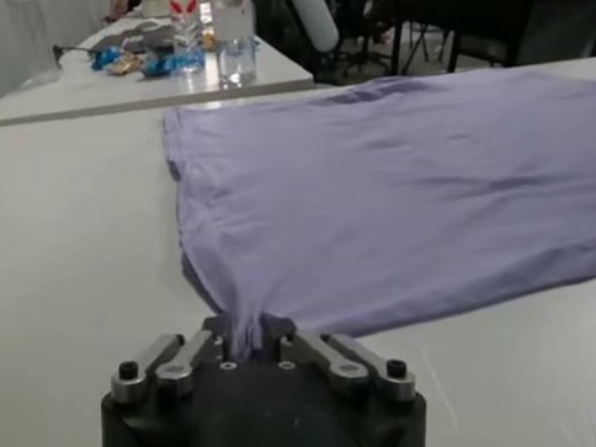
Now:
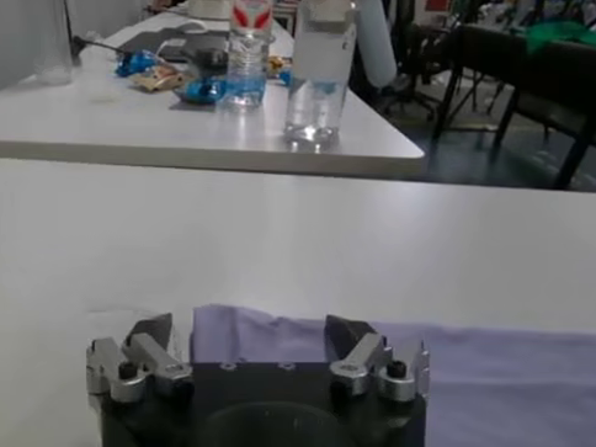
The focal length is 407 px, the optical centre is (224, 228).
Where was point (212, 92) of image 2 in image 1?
[166, 67]
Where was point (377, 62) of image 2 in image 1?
[318, 28]
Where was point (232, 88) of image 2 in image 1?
[180, 61]
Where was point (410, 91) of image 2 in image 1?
[364, 52]
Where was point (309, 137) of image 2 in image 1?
[235, 80]
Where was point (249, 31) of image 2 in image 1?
[183, 15]
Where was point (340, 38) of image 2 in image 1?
[239, 8]
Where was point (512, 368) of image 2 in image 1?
[321, 150]
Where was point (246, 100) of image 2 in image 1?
[193, 68]
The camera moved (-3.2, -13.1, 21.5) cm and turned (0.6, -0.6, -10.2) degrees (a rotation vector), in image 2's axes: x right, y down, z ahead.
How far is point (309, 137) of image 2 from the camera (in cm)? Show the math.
In image 1: (235, 80)
Lens distortion: small
With the camera's turn undone = (235, 80) rotated by (-0.6, 0.6, 10.2) degrees = (265, 89)
Disparity in y = 89 - 137 = -48 px
Pixels from centre = 89 - 228 = -139 px
Depth = (focal length * move down - pixels from centre * move ahead) / disparity = (407 * (-13.1) - (-139) * 21.5) / (-48) = (-5331.7 - (-2988.5)) / (-48) = -2343.2 / (-48) = 48.8 cm
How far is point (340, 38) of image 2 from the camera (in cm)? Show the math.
In image 1: (239, 8)
Lens distortion: small
With the camera's turn undone = (239, 8) rotated by (-0.6, 0.6, 10.2) degrees = (281, 20)
Disparity in x = 281 - 340 = -59 px
Pixels from centre = 281 - 224 = 57 px
Depth = (focal length * move right - pixels from centre * move ahead) / disparity = (407 * (-3.2) - 57 * 21.5) / (-59) = (-1302.4 - 1225.5) / (-59) = -2527.9 / (-59) = 42.8 cm
